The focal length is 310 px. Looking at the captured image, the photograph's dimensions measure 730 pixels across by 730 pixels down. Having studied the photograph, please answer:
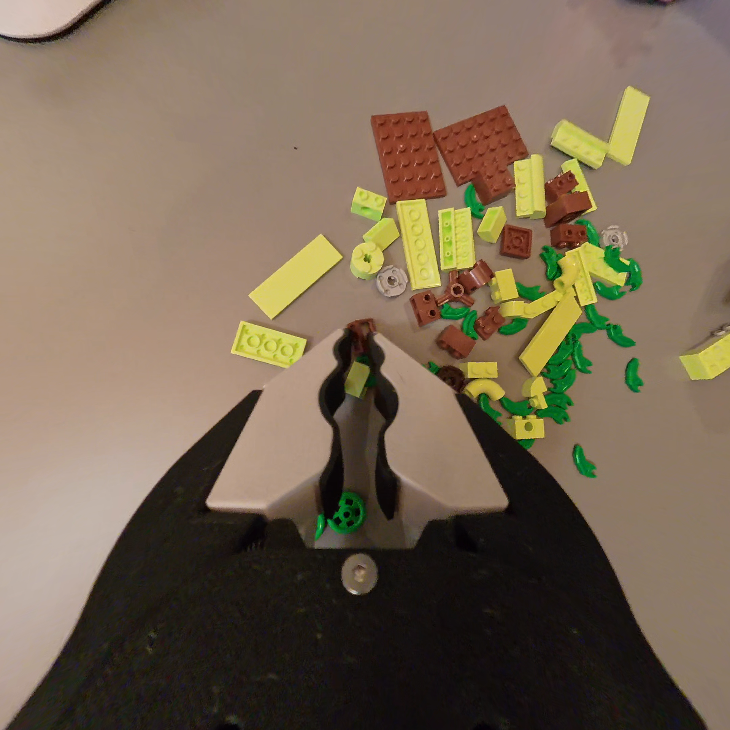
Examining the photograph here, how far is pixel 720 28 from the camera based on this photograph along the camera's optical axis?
20.7 cm

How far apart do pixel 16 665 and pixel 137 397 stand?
116mm

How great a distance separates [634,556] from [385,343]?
0.618 feet

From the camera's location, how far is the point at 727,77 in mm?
205

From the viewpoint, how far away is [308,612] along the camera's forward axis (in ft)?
0.150

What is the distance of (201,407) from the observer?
144 millimetres

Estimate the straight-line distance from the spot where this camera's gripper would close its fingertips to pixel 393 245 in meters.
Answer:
0.053

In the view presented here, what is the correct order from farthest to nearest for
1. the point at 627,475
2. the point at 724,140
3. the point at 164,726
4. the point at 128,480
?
the point at 724,140, the point at 627,475, the point at 128,480, the point at 164,726

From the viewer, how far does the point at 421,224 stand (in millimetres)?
165

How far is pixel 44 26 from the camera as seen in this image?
142 mm

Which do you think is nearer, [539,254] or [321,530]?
[321,530]

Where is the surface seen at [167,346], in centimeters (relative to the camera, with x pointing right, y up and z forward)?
(-9.3, 0.9, 14.4)

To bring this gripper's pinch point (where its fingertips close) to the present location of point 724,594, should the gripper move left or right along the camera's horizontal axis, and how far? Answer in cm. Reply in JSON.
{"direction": "right", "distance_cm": 20.6}

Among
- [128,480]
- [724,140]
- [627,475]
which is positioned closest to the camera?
[128,480]

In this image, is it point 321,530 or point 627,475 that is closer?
point 321,530

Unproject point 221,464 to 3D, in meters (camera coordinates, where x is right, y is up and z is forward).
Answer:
(-0.034, -0.024, 0.073)

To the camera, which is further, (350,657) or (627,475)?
(627,475)

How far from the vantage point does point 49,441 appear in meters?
0.134

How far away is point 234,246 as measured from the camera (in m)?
0.152

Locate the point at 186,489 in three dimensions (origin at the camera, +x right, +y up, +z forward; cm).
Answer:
(-3.9, -2.7, 6.7)

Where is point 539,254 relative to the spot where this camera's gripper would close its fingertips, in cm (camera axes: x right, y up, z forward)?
(10.0, 4.9, 2.3)

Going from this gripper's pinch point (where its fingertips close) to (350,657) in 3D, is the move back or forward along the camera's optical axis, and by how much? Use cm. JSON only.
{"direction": "back", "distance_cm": 11.1}

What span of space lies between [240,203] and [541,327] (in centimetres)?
17.0

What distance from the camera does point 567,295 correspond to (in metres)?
0.168

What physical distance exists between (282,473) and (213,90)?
7.67 inches

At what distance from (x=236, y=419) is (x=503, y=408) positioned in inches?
5.42

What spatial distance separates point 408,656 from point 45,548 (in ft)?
0.565
